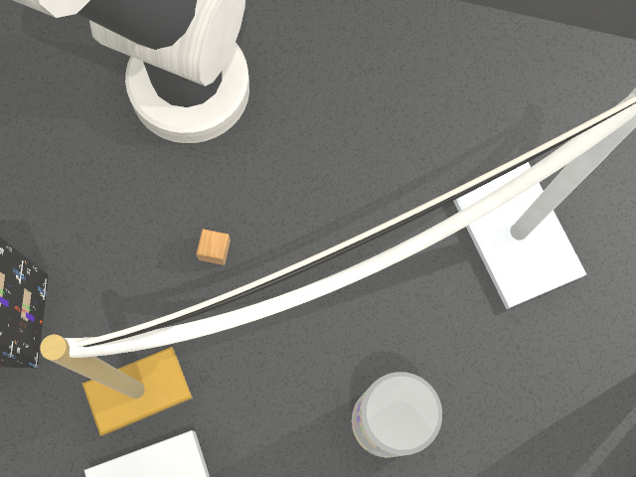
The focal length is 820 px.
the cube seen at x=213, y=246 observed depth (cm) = 79.4
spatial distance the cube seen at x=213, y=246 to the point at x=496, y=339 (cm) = 28.9
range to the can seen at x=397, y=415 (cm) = 66.1
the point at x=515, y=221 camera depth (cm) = 82.1
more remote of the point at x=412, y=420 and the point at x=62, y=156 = point at x=62, y=156
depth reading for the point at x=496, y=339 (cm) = 80.3
